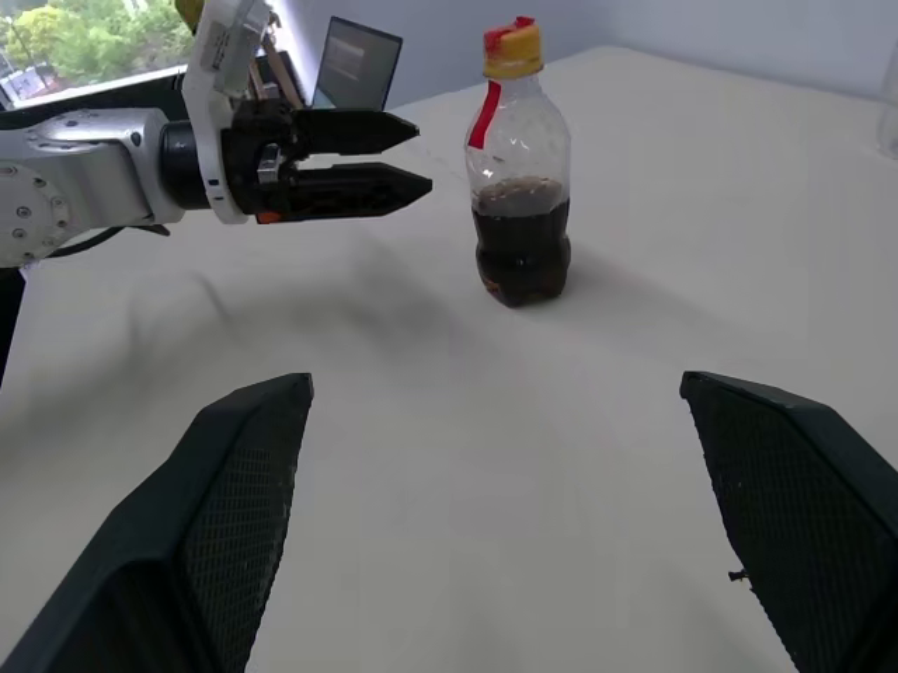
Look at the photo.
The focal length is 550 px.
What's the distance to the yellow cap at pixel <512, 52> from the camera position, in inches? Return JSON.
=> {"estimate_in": 10.7}
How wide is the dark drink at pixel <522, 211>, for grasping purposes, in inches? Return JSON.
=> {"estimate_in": 2.2}
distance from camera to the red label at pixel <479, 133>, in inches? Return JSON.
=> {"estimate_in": 11.9}
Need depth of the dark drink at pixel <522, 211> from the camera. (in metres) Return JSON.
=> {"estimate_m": 0.314}
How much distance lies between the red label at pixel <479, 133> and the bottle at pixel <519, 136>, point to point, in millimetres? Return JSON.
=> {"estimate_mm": 22}
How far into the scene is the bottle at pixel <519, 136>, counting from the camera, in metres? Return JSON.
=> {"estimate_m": 0.296}
